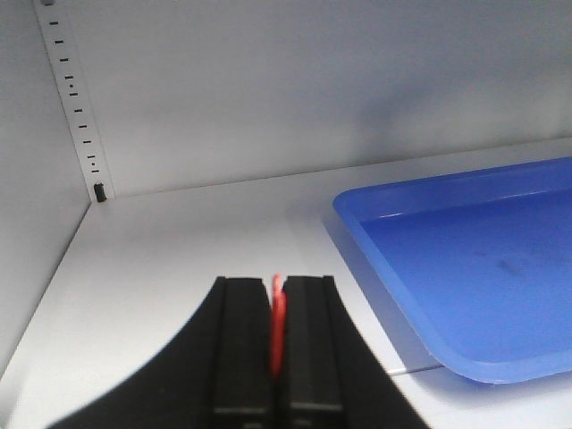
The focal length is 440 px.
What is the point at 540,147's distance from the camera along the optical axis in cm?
62.6

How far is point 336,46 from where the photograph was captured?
556 mm

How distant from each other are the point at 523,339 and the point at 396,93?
0.371m

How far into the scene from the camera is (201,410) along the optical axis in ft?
0.215

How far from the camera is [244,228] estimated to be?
48.0cm

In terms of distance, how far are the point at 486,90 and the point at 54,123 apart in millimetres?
552

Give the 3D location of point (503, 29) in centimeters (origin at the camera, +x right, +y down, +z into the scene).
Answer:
(29.8, -21.5, 58.2)

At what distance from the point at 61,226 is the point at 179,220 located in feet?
0.402

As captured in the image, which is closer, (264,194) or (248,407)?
(248,407)

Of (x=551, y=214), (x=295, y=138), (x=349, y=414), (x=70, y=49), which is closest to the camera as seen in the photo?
(x=349, y=414)

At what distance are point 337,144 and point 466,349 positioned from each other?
0.357 m

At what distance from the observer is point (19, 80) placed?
0.419 metres

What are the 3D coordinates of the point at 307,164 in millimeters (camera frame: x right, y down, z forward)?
(44, -43, 613)

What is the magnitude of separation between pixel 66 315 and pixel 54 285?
0.178ft

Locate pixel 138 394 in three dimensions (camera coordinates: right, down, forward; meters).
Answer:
(-0.021, 0.031, 0.070)

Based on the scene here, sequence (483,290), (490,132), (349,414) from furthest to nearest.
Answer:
(490,132), (483,290), (349,414)

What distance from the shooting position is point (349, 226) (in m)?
0.401

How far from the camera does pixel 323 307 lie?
101 mm

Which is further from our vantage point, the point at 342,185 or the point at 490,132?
the point at 490,132

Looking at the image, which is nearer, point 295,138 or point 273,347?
point 273,347

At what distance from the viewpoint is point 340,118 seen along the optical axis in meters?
0.595

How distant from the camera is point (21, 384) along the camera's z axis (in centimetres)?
30.8

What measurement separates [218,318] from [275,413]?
2.7cm
